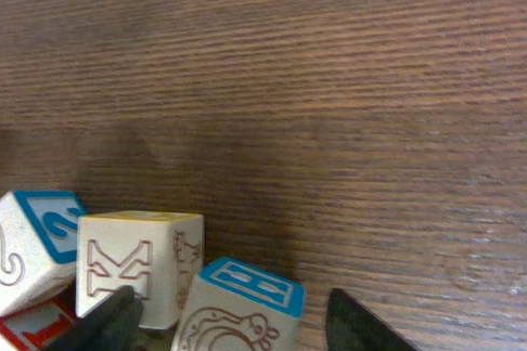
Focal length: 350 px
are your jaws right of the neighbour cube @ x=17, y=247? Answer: yep
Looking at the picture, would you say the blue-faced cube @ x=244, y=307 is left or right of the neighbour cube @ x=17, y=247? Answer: right
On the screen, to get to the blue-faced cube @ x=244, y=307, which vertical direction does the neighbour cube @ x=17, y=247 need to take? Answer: down
